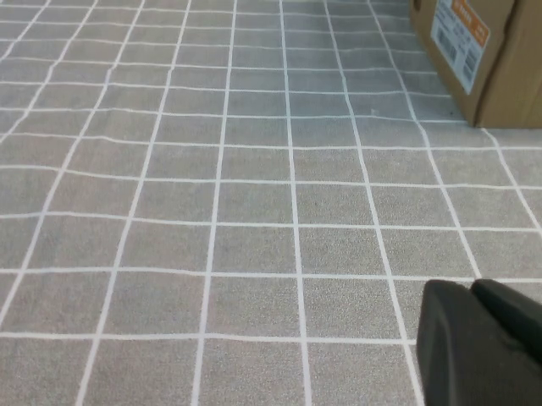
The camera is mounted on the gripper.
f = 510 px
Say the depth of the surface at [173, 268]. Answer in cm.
The surface at [173, 268] sits about 27.5 cm away.
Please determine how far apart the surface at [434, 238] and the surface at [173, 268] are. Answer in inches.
Close to 5.9 in.
